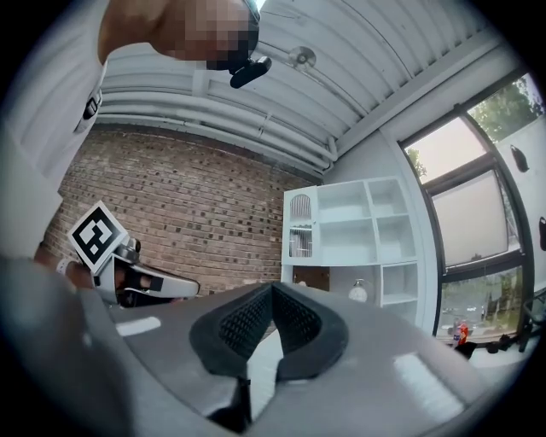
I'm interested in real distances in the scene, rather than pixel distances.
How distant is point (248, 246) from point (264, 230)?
0.224 metres

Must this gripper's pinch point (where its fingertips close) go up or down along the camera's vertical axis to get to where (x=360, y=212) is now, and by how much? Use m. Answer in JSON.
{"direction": "up", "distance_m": 0.091}

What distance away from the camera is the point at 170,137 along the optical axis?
1.086 meters

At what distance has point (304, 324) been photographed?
63mm

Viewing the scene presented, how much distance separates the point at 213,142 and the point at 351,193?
1.579 meters

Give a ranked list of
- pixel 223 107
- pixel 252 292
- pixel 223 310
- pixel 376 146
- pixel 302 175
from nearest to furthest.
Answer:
pixel 223 310, pixel 252 292, pixel 223 107, pixel 376 146, pixel 302 175

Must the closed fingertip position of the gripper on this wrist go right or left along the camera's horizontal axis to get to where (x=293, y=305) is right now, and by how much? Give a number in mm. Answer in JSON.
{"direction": "right", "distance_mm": 20}

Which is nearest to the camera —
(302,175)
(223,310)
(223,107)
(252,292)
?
(223,310)

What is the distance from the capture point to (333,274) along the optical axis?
4.606 feet

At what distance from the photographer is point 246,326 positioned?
0.068 m

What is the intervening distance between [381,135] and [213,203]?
6.536ft

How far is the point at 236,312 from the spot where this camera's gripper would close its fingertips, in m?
0.045

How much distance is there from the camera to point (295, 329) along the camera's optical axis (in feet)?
0.226

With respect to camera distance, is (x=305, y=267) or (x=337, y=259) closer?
(x=337, y=259)

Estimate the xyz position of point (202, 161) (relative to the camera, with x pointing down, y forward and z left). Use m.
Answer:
(-0.579, 1.190, 0.739)

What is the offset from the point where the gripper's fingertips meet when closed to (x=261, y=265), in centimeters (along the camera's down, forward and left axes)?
(40.0, 104.4, 10.3)

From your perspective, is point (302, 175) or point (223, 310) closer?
point (223, 310)

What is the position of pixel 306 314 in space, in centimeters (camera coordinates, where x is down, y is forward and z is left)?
(5.7, 6.4, -2.0)

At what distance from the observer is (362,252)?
36.83 inches

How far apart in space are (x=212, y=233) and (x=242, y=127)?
43.46 inches

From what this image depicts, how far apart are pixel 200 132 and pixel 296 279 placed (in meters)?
1.988

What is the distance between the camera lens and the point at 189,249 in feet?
3.045

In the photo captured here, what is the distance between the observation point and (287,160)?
169.1 cm

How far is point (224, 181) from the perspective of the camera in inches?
48.67

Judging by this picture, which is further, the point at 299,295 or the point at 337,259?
the point at 337,259

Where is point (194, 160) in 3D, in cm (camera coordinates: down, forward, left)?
(-59.3, 115.6, 81.4)

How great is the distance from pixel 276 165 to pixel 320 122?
0.822 m
